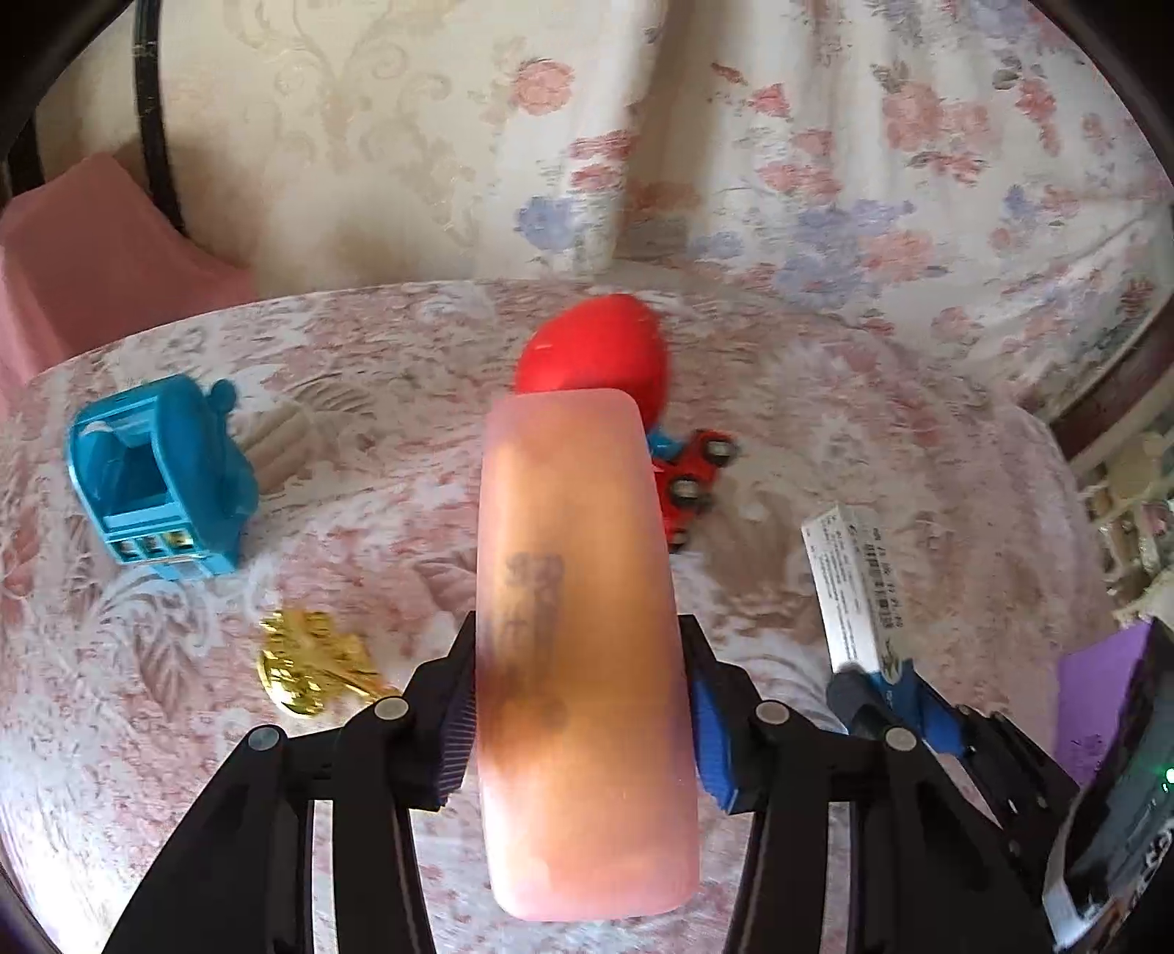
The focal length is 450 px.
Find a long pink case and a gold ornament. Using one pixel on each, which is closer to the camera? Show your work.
Long pink case: pixel (580, 588), depth: about 10.1 cm
Gold ornament: pixel (309, 661), depth: about 12.4 cm
Depths: 10.1 < 12.4
Answer: long pink case
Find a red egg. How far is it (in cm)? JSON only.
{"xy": [595, 353], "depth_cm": 15.2}
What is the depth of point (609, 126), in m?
0.254
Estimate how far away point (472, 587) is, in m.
0.164
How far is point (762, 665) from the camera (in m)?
0.172
